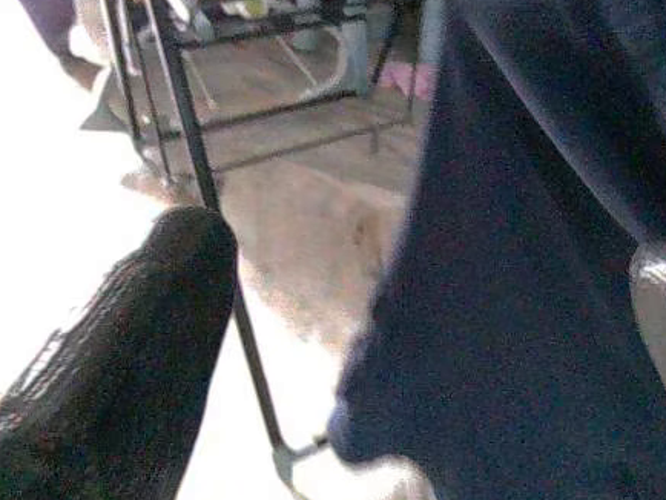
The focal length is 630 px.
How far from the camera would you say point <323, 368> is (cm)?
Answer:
98.8
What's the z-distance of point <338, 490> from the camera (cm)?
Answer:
87.1
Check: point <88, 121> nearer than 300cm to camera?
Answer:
Yes.
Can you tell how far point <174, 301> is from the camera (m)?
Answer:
0.077
